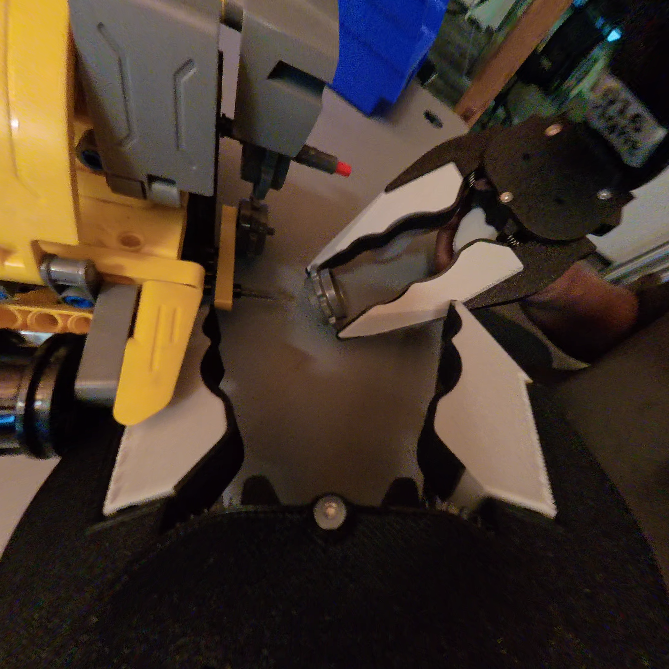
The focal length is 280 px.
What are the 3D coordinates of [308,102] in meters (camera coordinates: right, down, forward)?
(-0.007, -0.061, 0.074)

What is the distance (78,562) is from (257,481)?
0.102 feet

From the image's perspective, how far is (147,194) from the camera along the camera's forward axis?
0.220 ft

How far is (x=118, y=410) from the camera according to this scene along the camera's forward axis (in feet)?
0.20

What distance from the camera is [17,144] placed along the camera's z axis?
0.147ft

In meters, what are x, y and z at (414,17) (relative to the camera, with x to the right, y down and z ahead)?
(0.071, -0.282, 0.250)

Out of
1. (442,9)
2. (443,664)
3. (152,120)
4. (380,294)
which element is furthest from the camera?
(442,9)

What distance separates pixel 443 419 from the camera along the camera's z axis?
0.07m

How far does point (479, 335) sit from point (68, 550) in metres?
0.13

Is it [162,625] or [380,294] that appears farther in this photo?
[380,294]

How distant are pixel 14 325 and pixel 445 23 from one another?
18.067 feet

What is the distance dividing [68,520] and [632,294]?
40.7cm

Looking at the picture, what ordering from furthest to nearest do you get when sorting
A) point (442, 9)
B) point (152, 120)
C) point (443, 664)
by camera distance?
point (442, 9), point (152, 120), point (443, 664)

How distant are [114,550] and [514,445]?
86mm

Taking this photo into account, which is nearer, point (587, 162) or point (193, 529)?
point (193, 529)

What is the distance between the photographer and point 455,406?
79mm

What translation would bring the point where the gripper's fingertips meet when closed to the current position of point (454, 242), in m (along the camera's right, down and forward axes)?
(0.078, -0.045, 0.029)

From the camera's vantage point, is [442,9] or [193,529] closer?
[193,529]

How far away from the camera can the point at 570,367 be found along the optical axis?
1.092 feet

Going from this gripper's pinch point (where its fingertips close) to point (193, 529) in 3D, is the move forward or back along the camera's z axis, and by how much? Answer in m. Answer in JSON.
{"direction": "back", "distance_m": 0.103}

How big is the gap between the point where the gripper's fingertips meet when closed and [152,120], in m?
0.11

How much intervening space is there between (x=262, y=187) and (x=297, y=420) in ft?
0.38

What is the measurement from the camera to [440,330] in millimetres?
236

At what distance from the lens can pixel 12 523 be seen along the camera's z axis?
10.0 cm

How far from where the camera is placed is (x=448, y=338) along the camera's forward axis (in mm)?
116

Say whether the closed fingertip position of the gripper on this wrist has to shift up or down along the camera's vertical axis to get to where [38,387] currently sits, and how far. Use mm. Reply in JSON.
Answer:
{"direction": "down", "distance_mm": 26}

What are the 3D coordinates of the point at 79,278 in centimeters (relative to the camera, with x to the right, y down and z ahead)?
(-5.7, -1.3, 6.3)
